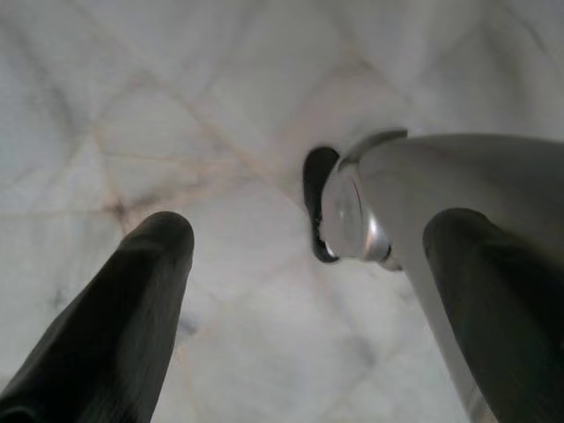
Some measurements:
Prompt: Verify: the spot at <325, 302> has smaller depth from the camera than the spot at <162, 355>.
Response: No.

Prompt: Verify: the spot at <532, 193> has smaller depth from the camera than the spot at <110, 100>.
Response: Yes.

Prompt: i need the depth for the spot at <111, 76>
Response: About 571mm.

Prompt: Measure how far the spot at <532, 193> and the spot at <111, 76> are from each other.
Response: About 606mm.

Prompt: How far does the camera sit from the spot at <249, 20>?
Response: About 554mm.

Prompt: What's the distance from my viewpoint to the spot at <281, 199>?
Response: About 598mm.

